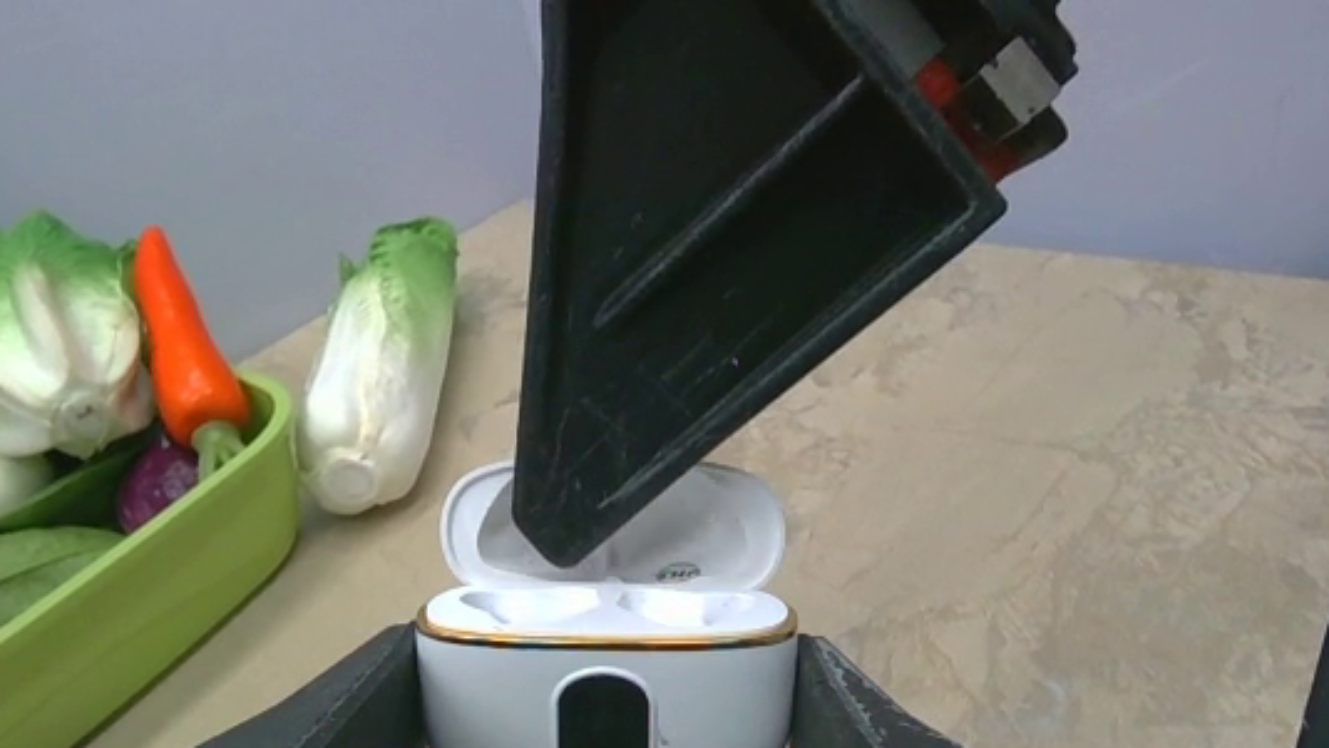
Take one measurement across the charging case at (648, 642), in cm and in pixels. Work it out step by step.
Physical span ~ 5.1 cm
Edge pixels: (418, 642), (796, 642)
Apparent span = 796 - 418 = 378 px
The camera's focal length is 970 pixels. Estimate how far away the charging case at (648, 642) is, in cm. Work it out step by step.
Distance from the camera = focal length * physical span / apparent span = 970 * 5.1 / 378 = 13.1 cm
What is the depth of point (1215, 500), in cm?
43.6
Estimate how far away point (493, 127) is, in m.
0.875
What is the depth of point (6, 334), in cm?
47.6
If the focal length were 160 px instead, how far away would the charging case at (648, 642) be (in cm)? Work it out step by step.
Distance from the camera = focal length * physical span / apparent span = 160 * 5.1 / 378 = 2.2 cm
